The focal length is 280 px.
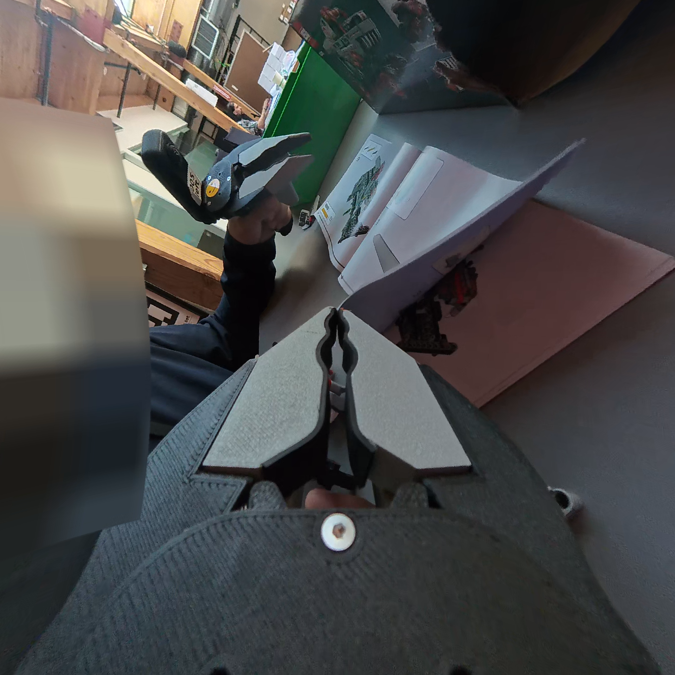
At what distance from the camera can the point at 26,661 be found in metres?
0.04

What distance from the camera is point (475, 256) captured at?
174 millimetres

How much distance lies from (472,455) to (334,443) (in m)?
0.17

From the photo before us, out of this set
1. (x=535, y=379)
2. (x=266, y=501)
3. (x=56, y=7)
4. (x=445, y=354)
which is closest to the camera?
(x=266, y=501)

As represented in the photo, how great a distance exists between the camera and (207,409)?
79 mm

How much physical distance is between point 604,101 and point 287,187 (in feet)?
0.98

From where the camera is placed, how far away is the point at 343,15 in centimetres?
22.7

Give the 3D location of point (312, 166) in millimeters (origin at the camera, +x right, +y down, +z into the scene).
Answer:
(-42, -286, 474)

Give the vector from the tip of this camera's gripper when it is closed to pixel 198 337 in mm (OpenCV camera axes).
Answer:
(-247, 14, 352)

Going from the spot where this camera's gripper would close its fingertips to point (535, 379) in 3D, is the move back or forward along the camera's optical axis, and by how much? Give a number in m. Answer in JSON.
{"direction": "back", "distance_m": 0.028}

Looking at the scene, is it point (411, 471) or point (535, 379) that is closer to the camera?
point (411, 471)

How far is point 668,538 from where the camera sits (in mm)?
83

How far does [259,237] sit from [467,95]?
12.15 inches

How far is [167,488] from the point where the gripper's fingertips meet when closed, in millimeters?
110

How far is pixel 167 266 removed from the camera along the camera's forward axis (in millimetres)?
1119

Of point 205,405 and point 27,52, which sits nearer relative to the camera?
point 205,405

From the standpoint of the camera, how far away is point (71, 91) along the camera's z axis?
4.00 m

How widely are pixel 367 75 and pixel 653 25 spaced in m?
0.23

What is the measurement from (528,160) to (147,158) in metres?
0.36

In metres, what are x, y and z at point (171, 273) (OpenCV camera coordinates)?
(-0.667, -0.257, 1.139)

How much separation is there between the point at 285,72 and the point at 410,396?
138.97 inches

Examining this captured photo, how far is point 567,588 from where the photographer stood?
4.7cm

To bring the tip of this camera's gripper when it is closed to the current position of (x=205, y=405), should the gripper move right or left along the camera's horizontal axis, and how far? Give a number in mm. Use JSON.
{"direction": "left", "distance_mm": 37}

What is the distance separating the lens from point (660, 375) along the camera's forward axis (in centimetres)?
9.5

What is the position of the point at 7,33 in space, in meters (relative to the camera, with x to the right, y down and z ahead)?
(-3.631, -3.344, 3.116)

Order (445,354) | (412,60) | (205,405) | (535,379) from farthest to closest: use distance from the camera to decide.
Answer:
(412,60), (445,354), (535,379), (205,405)

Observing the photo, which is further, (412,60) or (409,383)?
(412,60)
